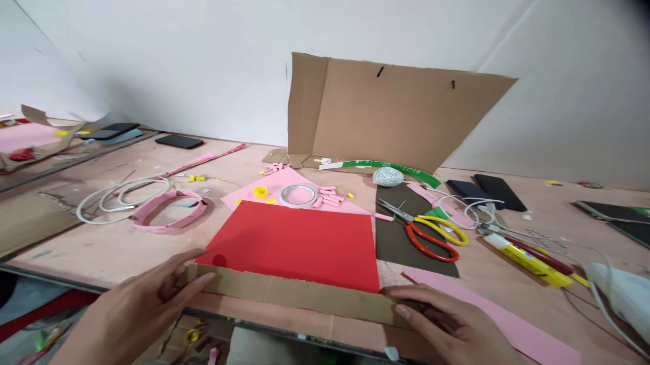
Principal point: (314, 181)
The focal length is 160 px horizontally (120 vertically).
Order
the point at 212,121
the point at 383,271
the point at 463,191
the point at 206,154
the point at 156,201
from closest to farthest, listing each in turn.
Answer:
1. the point at 383,271
2. the point at 156,201
3. the point at 463,191
4. the point at 206,154
5. the point at 212,121

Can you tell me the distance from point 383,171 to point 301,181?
0.23m

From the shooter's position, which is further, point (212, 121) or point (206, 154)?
point (212, 121)

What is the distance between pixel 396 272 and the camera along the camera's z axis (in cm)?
27.5

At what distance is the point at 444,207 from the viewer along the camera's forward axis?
1.385 feet

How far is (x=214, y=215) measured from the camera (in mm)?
348

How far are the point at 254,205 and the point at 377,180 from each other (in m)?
0.33

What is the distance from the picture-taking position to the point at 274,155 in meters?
0.55

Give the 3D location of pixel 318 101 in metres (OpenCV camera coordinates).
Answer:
(0.010, -0.291, 0.440)

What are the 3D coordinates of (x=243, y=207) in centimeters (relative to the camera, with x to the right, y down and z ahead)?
(-16.5, 7.9, 37.2)

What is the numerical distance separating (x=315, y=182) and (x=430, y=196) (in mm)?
327

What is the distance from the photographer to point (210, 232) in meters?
0.32

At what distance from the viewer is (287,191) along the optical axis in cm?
41.8

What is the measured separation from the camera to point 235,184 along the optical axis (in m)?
0.43

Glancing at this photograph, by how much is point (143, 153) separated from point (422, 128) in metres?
0.86

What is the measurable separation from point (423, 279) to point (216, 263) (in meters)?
0.35

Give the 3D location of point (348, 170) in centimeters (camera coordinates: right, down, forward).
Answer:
(10.9, -4.8, 51.2)

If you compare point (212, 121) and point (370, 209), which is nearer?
point (370, 209)

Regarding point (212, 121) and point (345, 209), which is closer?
point (345, 209)

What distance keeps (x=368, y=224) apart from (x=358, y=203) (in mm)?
76

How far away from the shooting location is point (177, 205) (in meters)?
0.36

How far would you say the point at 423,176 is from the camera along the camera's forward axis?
489 millimetres

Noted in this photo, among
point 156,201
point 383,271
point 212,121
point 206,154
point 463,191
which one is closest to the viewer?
point 383,271
